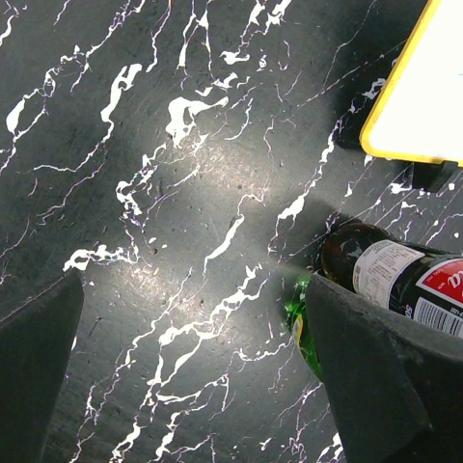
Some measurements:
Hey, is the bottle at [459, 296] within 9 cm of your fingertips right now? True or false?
False

